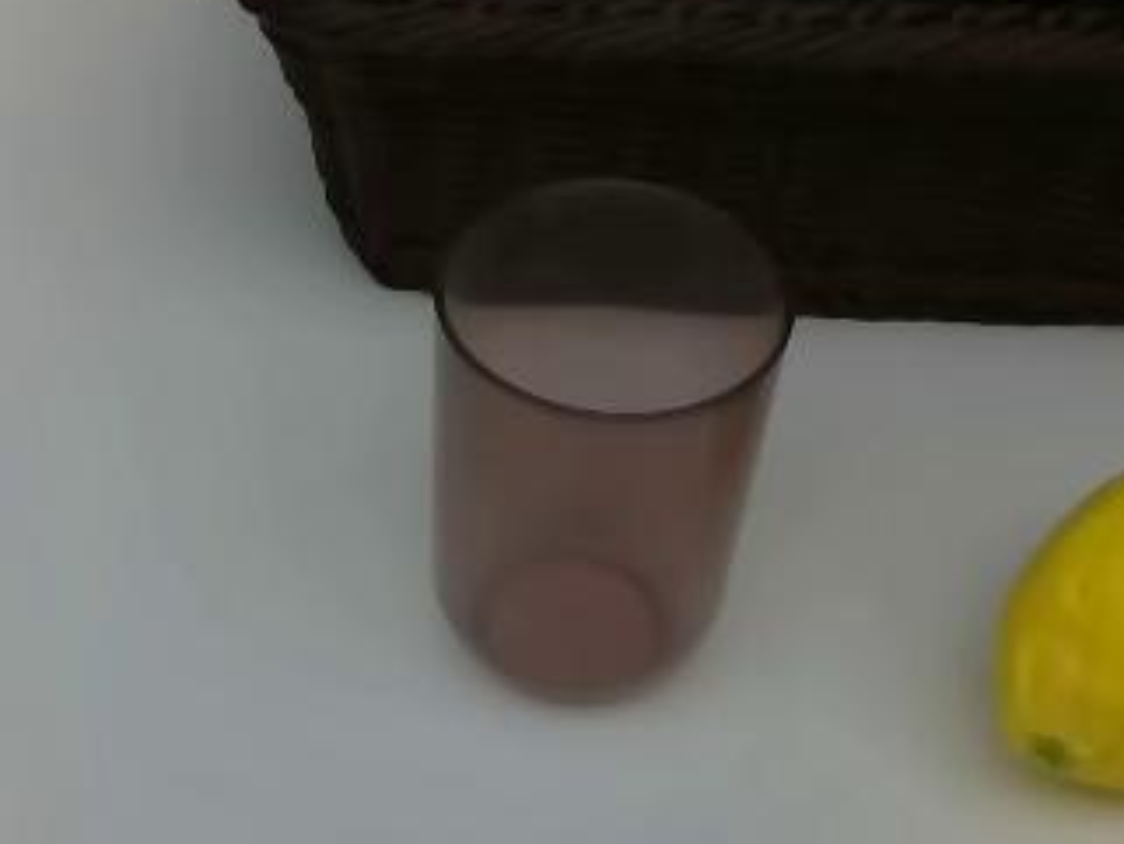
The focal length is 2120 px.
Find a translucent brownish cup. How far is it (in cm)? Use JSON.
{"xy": [614, 316], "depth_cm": 39.8}
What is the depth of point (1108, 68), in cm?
44.5
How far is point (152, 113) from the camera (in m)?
0.583
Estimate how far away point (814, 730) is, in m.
0.454
